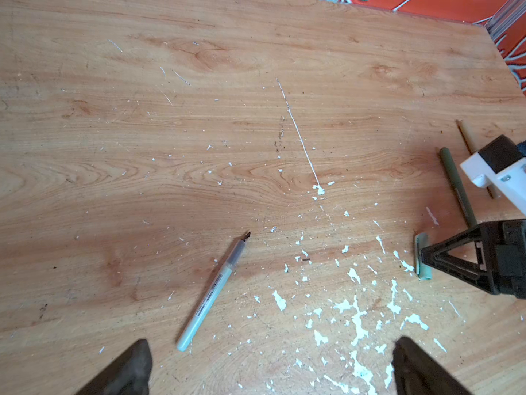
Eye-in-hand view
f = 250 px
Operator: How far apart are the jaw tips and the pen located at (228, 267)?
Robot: 16.5 cm
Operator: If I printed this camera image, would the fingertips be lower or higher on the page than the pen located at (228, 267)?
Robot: lower
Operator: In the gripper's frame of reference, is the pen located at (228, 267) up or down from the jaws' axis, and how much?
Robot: down 7.5 cm
